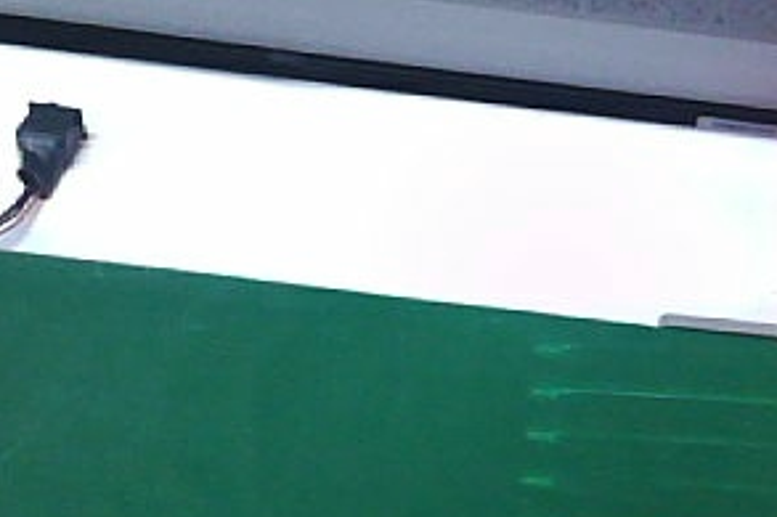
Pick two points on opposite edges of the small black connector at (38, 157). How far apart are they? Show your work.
Real span ~ 3.6 cm
Edge pixels: (25, 185), (64, 106)
Span in the image = sqrt((64 - 25)**2 + (185 - 106)**2) = 88 px
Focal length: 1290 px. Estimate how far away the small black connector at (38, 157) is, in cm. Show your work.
Depth = focal length * real span / span in the image = 1290 * 3.6 / 88 = 52.8 cm
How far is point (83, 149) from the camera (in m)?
0.52
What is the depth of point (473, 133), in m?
0.55
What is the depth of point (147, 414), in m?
0.35
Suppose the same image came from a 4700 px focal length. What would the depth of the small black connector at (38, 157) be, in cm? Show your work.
Depth = focal length * real span / span in the image = 4700 * 3.6 / 88 = 192.3 cm
